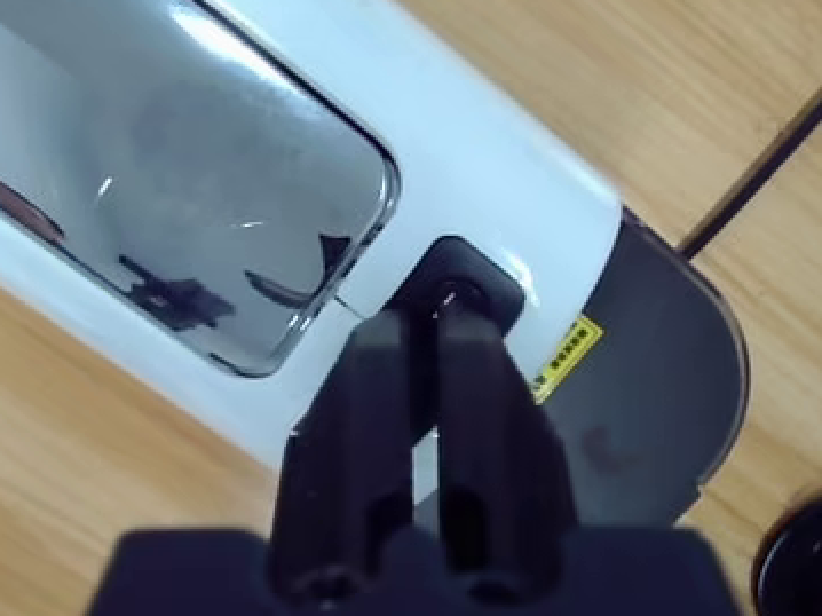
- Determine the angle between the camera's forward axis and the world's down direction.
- 9 deg
